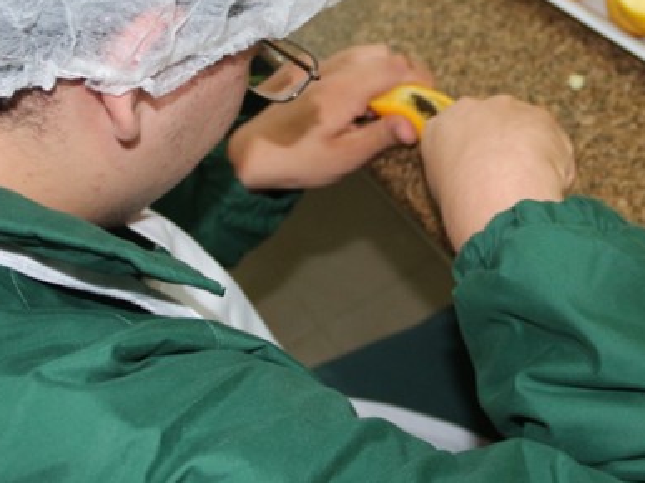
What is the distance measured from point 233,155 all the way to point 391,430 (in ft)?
1.47

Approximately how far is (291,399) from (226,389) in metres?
0.03

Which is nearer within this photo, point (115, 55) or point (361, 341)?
point (115, 55)

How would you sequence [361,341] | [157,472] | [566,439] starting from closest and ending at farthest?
[157,472] < [566,439] < [361,341]

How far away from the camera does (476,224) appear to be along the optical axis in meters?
0.74

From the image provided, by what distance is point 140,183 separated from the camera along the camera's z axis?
616mm

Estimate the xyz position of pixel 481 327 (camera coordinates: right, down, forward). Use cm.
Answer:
(11, 6, 65)

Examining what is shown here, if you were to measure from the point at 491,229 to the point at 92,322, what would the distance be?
269 millimetres

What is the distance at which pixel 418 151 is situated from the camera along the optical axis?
0.88 metres

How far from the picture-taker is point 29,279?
560mm

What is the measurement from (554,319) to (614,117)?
32cm

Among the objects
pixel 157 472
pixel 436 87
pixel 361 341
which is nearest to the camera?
pixel 157 472

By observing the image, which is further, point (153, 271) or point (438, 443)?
point (438, 443)

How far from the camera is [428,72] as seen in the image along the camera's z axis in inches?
35.2

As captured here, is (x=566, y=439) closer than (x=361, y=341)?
Yes

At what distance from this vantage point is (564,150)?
0.79m

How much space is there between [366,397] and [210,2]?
55 centimetres

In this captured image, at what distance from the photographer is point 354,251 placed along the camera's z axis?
178 centimetres

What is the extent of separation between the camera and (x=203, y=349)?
0.56 metres

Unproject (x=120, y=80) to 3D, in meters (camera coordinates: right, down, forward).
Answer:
(-0.11, -0.09, 0.54)

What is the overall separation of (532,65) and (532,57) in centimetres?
1

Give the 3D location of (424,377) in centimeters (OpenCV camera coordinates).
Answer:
(11, 14, 102)

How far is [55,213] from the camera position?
1.75 feet
